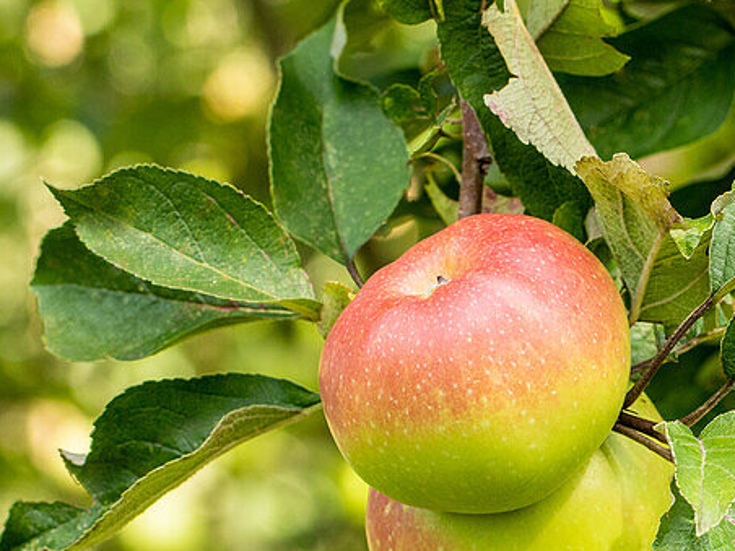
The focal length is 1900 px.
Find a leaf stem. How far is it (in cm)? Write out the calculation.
Pixel: (669, 348)
Edge pixels: (623, 403), (714, 293)
Apparent span = √((714 - 623)² + (403 - 293)²) = 143 px
Physical span ≈ 3.3 cm
Distance from the camera = focal length × physical span / apparent span = 1900 × 3.3 / 143 = 43.8 cm
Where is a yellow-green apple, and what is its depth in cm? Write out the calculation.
Pixel: (477, 366)
Edge pixels: (348, 460), (605, 273)
Apparent span = √((605 - 348)² + (460 - 273)²) = 318 px
Physical span ≈ 6.8 cm
Distance from the camera = focal length × physical span / apparent span = 1900 × 6.8 / 318 = 40.6 cm
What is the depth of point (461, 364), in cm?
40.2
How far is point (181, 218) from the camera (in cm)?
45.9
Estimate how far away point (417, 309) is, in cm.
40.7
